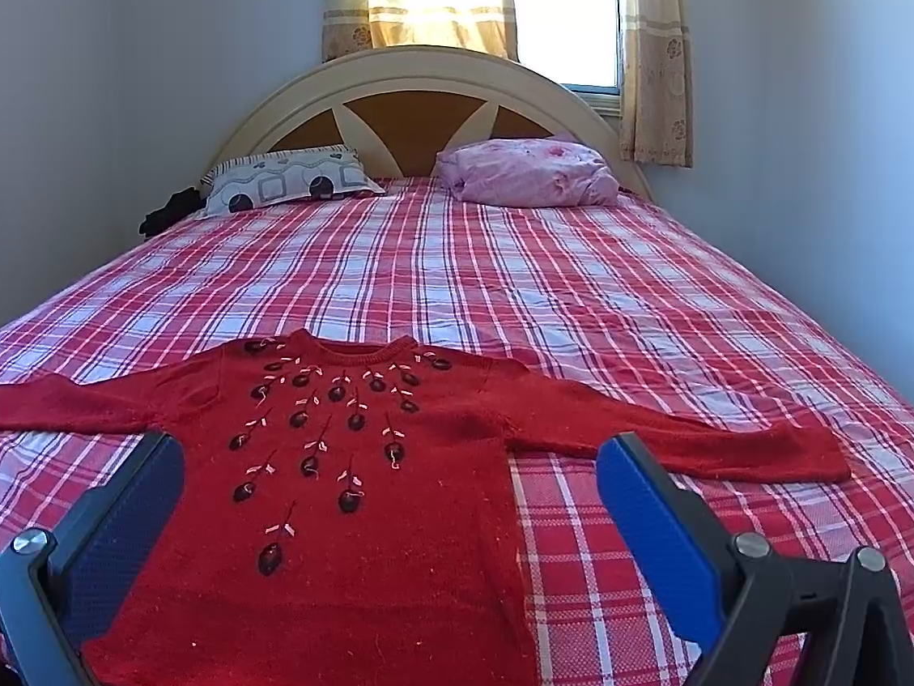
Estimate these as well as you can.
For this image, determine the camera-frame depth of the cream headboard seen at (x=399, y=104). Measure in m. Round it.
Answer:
around 1.90 metres
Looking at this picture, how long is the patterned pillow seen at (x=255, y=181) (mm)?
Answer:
around 523 millimetres
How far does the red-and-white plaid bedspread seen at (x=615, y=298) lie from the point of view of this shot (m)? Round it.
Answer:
around 0.80 metres
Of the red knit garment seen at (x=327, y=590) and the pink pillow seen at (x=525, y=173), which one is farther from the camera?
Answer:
the pink pillow
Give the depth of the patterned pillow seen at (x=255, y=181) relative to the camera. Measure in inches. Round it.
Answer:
around 62 inches
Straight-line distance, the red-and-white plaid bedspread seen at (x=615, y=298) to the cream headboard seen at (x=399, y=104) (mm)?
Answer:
around 1378 millimetres
